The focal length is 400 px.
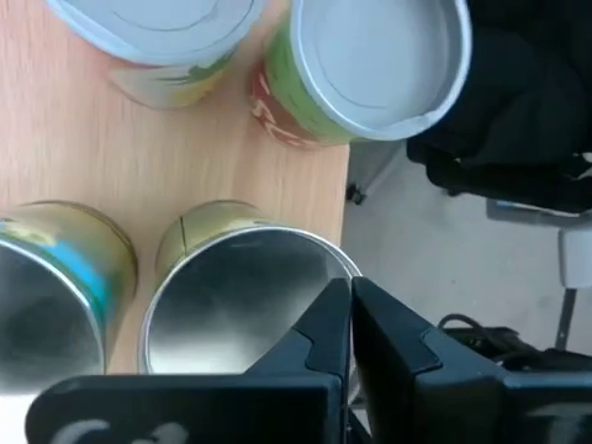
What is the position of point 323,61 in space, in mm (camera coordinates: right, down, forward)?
(8, -48, 119)

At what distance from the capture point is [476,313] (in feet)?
4.483

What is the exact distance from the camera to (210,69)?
13.3cm

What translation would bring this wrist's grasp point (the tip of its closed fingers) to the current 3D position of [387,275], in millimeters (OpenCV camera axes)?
(274, 148, 1133)

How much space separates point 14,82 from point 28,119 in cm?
1.5

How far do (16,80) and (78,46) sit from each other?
0.029 metres

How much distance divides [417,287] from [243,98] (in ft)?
3.928

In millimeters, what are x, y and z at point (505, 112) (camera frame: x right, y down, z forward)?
(333, -174, 620)

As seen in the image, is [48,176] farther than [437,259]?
No

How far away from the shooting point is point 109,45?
0.108 meters

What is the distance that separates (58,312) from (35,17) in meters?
0.130

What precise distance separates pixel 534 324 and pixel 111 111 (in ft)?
5.453

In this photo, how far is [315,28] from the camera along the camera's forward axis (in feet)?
0.384

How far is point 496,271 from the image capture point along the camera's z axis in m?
1.362

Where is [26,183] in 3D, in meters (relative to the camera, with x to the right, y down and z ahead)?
(-0.115, -0.017, 0.174)

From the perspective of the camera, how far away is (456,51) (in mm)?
130

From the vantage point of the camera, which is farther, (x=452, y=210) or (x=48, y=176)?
(x=452, y=210)

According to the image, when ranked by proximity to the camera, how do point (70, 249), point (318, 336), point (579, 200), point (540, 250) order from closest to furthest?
1. point (318, 336)
2. point (70, 249)
3. point (579, 200)
4. point (540, 250)

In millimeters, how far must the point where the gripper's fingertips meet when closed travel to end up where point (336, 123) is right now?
54

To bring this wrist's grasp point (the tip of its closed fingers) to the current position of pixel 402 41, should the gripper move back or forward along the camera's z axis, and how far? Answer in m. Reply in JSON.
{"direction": "forward", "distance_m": 0.021}

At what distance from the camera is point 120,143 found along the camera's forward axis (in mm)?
182

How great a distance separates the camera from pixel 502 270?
137.1cm

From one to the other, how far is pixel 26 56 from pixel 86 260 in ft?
0.331

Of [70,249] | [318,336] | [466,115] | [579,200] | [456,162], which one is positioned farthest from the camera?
[579,200]

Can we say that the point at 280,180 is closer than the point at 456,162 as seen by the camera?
Yes

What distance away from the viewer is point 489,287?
1363 millimetres

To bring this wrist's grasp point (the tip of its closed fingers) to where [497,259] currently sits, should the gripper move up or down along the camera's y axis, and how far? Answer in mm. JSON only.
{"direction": "down", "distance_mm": 111}
